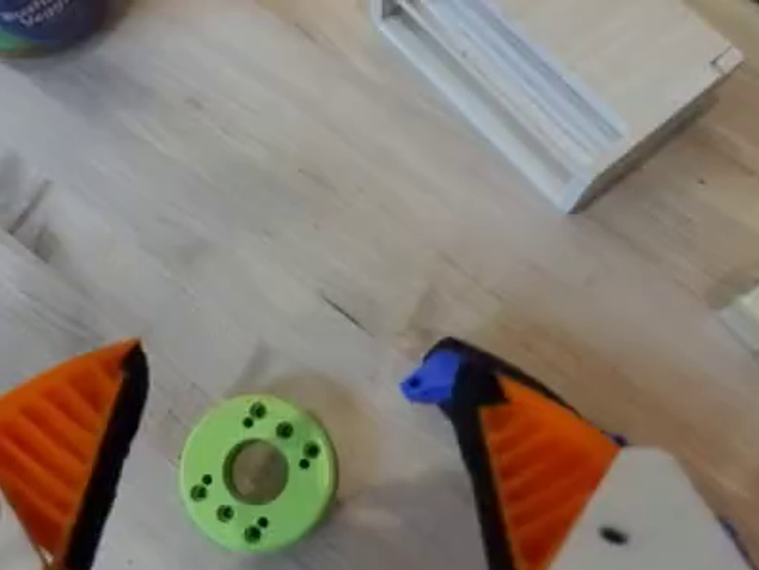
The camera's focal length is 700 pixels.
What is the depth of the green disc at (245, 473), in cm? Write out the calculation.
Real size ≈ 8.9 cm
Edges: (180, 473), (335, 473)
Apparent size = 335 - 180 = 155 px
Depth = focal length · real size / apparent size = 700 · 8.9 / 155 = 40.2 cm
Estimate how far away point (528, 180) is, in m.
0.43
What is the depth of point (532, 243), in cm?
42.3
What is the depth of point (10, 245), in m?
0.46
